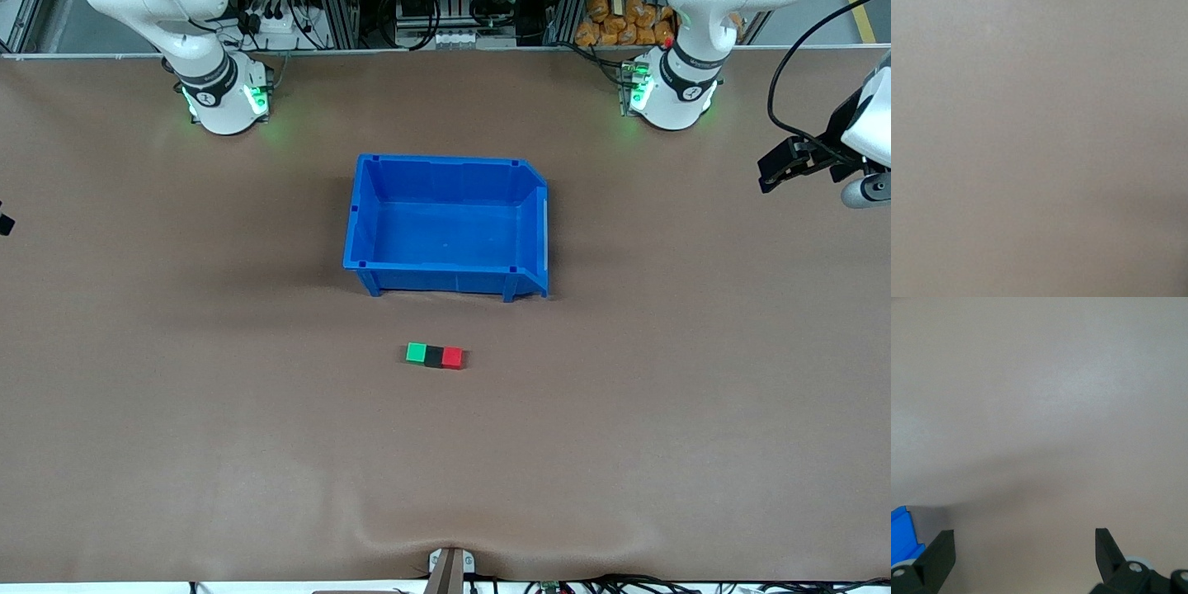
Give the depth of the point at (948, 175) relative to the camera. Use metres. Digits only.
0.607

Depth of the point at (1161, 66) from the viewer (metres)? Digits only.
0.550

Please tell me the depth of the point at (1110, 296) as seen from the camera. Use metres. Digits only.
0.619

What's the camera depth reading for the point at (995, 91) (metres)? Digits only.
0.578

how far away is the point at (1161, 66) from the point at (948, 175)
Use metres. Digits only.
0.307

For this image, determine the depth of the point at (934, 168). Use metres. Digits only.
0.606

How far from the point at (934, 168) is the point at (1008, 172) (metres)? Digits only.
0.099

